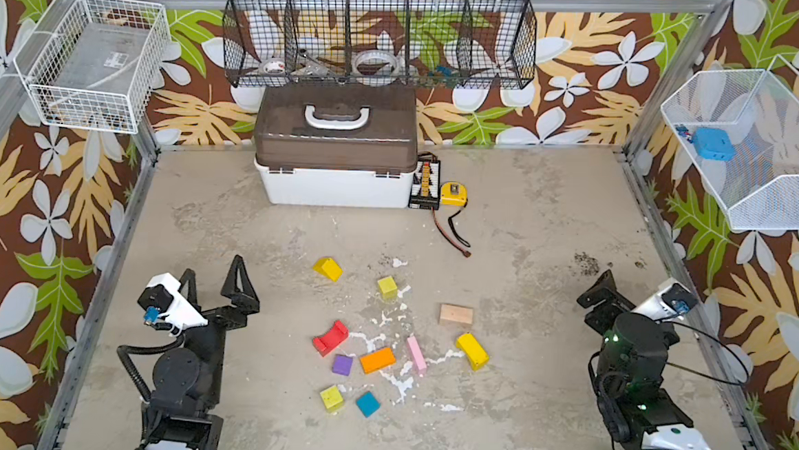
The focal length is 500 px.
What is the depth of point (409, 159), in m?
0.993
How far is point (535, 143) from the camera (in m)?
1.271
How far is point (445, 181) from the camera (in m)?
1.145
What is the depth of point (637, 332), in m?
0.643
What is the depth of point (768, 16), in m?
0.853
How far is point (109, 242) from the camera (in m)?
1.100
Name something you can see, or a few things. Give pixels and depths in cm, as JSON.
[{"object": "orange rectangular wood block", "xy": [374, 362], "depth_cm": 89.6}, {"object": "white storage box brown lid", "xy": [318, 143], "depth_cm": 95.5}, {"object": "yellow triangular wood block", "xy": [326, 265], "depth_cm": 100.4}, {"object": "yellow tape measure", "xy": [455, 194], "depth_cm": 111.0}, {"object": "red black power cable", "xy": [461, 241], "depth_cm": 105.6}, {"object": "blue small device", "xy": [716, 143], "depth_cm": 87.7}]
